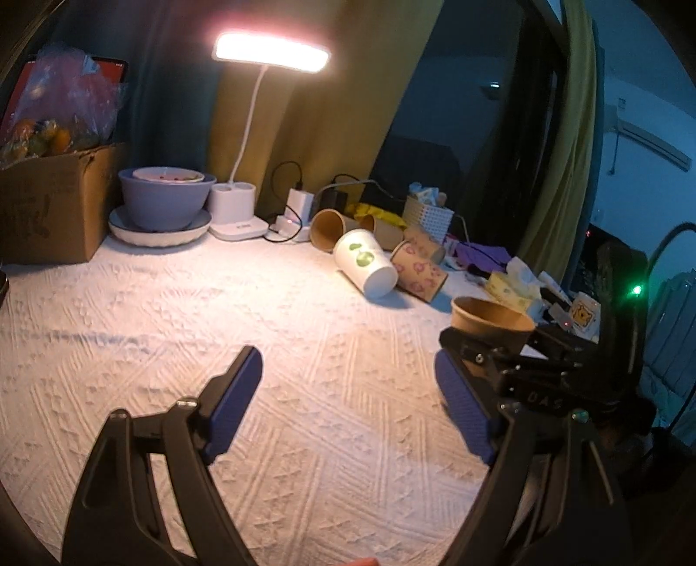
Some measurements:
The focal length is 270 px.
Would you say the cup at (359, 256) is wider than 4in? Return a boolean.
false
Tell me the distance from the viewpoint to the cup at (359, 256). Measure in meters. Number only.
0.351
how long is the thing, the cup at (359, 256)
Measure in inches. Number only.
4.1
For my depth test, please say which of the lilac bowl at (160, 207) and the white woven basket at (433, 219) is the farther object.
white woven basket
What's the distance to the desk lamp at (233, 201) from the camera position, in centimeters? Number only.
40.8
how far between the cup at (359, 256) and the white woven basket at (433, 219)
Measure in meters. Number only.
0.339
